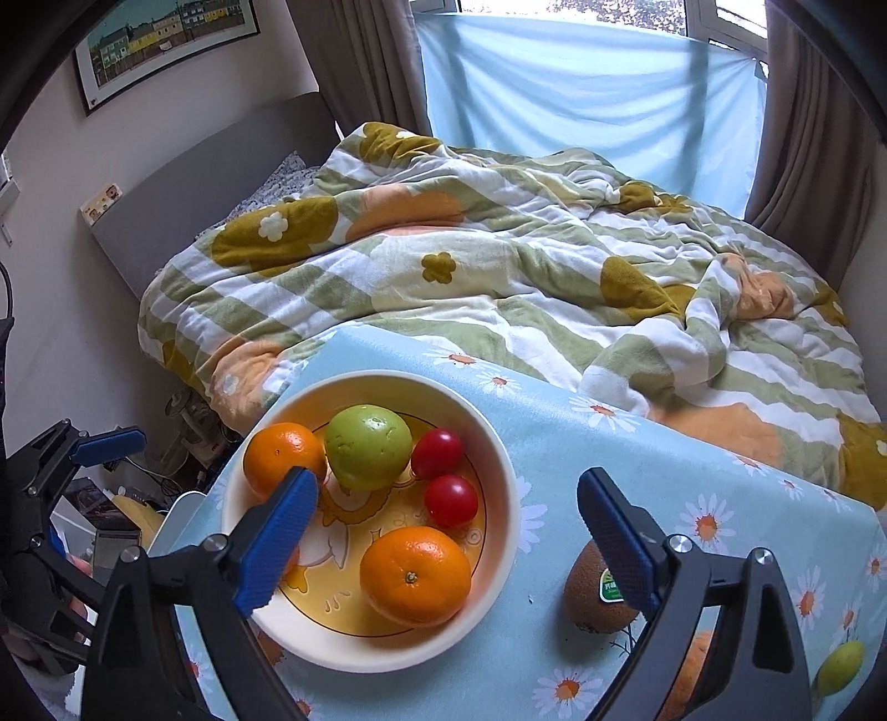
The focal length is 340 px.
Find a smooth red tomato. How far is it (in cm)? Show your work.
Pixel: (450, 499)
Edges: (428, 511), (474, 489)
Apparent size = √((474 − 428)² + (511 − 489)²) = 51 px
True size ≈ 2.9 cm
Depth = focal length × true size / apparent size = 340 × 2.9 / 51 = 19.3 cm
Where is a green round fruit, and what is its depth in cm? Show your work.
Pixel: (367, 439)
Edges: (325, 447), (412, 447)
Apparent size = 412 − 325 = 87 px
True size ≈ 5.3 cm
Depth = focal length × true size / apparent size = 340 × 5.3 / 87 = 20.7 cm
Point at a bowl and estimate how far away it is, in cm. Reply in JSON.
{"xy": [319, 614], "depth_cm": 17.0}
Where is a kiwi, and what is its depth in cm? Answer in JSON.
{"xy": [596, 617], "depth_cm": 13.3}
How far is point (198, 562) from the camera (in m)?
0.059
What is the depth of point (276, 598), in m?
0.171
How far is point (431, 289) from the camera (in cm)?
61.2
